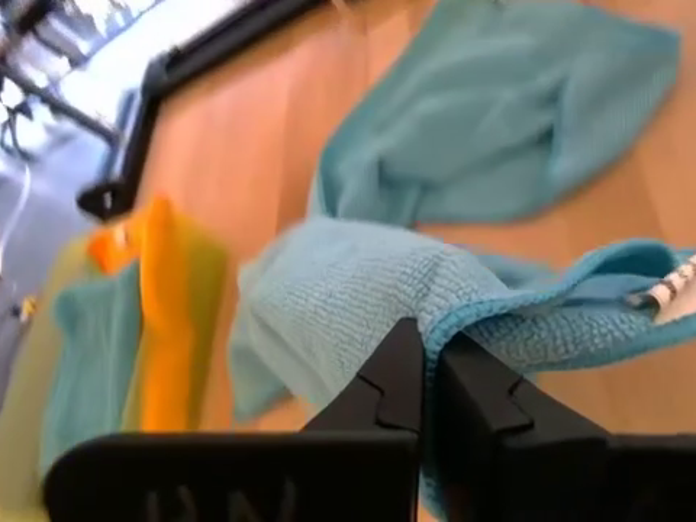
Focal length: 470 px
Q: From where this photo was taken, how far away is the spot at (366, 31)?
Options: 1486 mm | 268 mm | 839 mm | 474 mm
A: 474 mm
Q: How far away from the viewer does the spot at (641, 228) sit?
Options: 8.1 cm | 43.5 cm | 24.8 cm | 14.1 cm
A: 24.8 cm
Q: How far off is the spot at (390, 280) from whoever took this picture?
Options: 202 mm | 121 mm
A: 121 mm
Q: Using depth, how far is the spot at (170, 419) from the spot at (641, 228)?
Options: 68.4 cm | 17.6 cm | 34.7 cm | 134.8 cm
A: 34.7 cm
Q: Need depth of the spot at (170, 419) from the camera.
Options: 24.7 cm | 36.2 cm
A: 36.2 cm
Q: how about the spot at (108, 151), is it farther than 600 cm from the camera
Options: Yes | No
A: No
